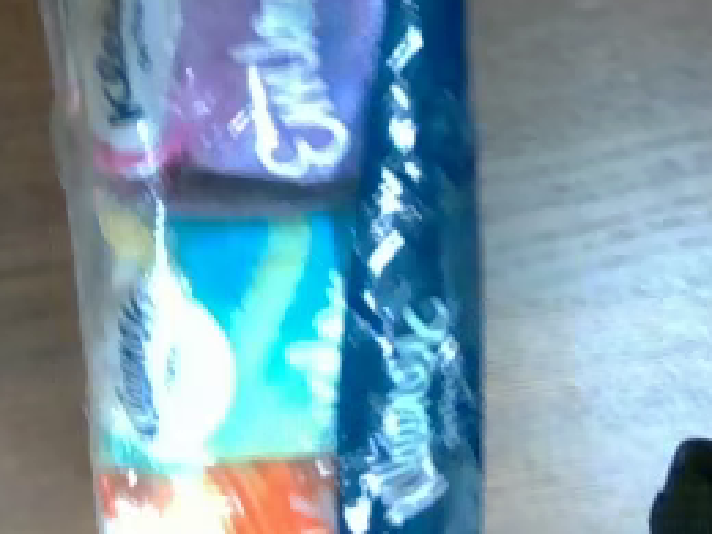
[request] Find the true width of the teal wipes packet located at x=228, y=316. Use centimetres.
[reply] 3.5
[request] How much distance separates the camera from the teal wipes packet located at x=228, y=316? Use centimetres.
[reply] 13.1
